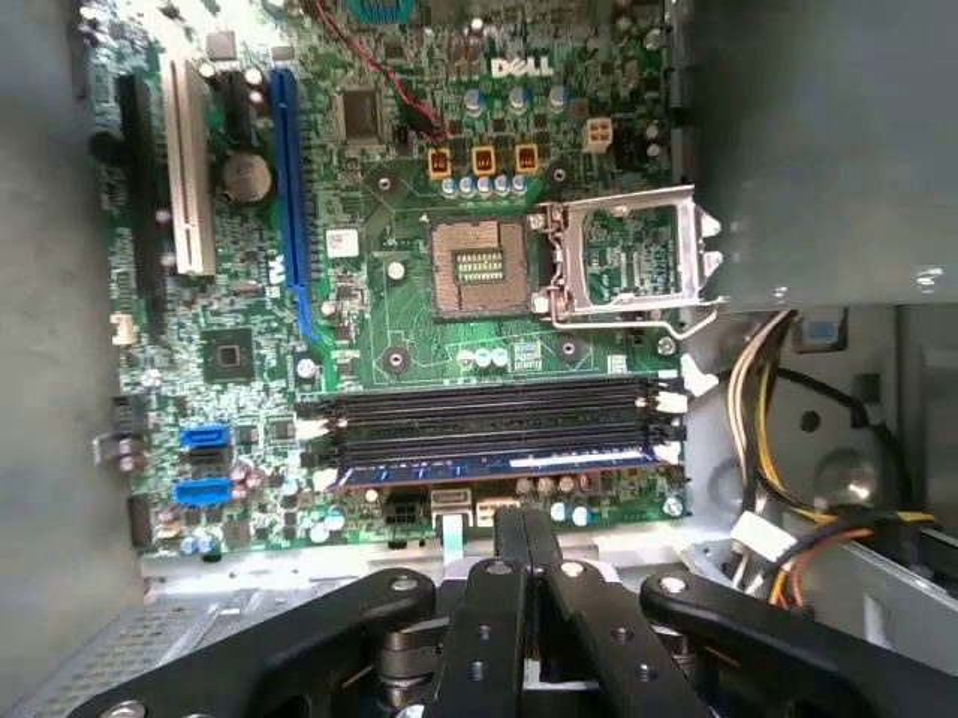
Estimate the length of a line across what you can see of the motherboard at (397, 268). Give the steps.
True size ~ 24.7 cm
Endpoints: (110, 279), (701, 258)
Size in pixels = sqrt((701 - 110)**2 + (279 - 258)**2) = 591 px
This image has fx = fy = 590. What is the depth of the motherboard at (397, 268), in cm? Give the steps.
Depth = focal length * true size / size in pixels = 590 * 24.7 / 591 = 24.7 cm
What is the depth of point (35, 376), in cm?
20.8
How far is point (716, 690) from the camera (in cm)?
9.9
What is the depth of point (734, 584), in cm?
25.8
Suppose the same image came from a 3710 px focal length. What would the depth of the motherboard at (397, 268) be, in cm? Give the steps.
Depth = focal length * true size / size in pixels = 3710 * 24.7 / 591 = 155.1 cm
